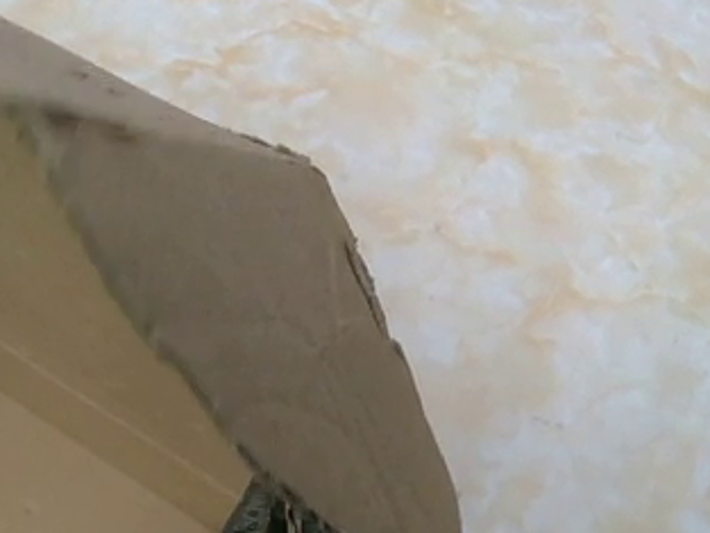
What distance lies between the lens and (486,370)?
0.374 metres

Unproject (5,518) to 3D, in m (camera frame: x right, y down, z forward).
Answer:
(-0.137, 0.098, 0.333)

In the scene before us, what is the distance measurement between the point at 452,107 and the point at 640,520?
20.9 centimetres

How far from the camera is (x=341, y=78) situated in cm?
44.6

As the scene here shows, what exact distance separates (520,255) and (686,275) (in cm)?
7.3

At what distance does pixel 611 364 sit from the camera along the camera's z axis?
0.377 metres

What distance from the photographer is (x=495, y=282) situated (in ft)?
1.294

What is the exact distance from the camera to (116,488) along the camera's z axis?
0.340m

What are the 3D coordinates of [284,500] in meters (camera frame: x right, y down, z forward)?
(-0.010, 0.033, 0.123)

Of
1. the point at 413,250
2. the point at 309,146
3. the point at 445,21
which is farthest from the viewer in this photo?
the point at 445,21

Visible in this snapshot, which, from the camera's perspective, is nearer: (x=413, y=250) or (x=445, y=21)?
(x=413, y=250)

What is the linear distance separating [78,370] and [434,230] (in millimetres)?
183

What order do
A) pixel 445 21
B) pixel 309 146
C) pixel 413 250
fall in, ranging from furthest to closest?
pixel 445 21, pixel 309 146, pixel 413 250

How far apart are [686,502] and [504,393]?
8.3 cm

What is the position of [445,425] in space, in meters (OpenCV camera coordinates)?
(0.037, 0.065, 0.362)

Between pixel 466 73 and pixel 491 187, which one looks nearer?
pixel 491 187

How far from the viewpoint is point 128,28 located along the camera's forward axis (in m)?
0.458

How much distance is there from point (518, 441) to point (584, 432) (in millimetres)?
27

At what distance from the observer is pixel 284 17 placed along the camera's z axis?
0.464 meters

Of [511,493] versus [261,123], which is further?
[261,123]

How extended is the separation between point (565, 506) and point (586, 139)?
17.8cm

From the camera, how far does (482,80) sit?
44.8 centimetres

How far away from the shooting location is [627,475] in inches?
13.93
